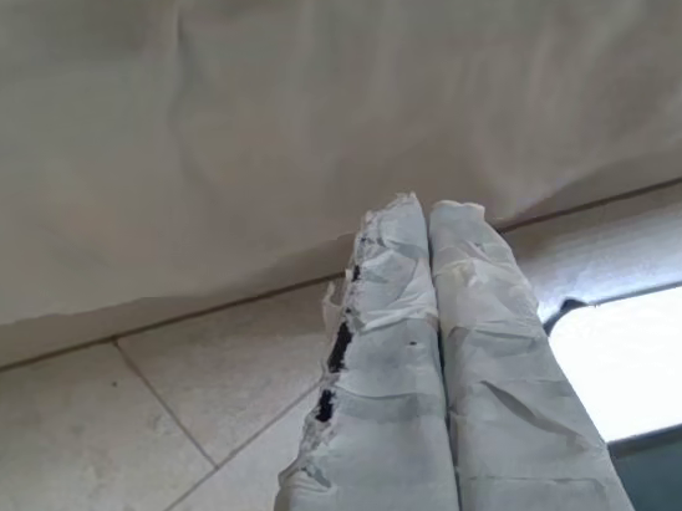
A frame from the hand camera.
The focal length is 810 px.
1. Which is more close to camera, the point at x=280, y=295 or the point at x=144, y=234? Answer in JSON.
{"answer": "point at x=144, y=234"}
2. Give the depth of the point at x=308, y=32 relative to the camera. In cm, please. Answer in JSON.
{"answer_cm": 35.1}
3. Is the camera more than 100cm away from the point at x=203, y=257? Answer in JSON.
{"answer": false}
4. Is the point at x=382, y=450 less than 5cm from the camera? Answer in JSON.
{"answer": false}
5. What's the range from the camera to the point at x=252, y=465? In cm, please. Answer in JSON.
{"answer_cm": 73.6}
